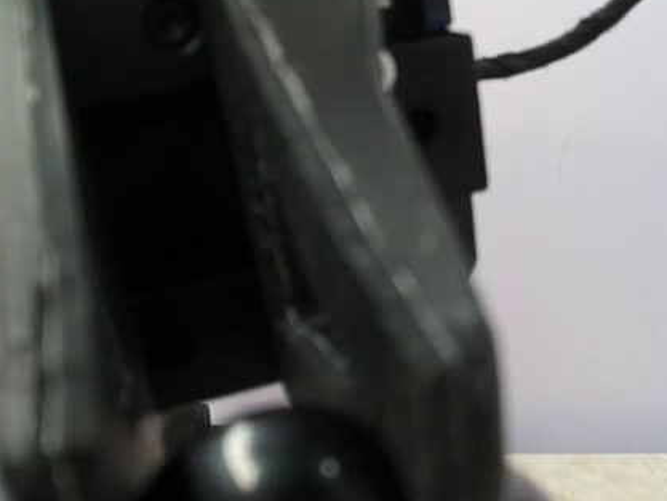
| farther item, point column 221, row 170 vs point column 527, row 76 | point column 527, row 76 |
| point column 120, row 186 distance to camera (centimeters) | 11.5 |
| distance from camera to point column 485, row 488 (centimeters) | 4.7 |
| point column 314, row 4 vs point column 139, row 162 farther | point column 139, row 162 |
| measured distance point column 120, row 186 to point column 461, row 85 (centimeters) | 5.9 |
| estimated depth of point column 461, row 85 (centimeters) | 13.6 |
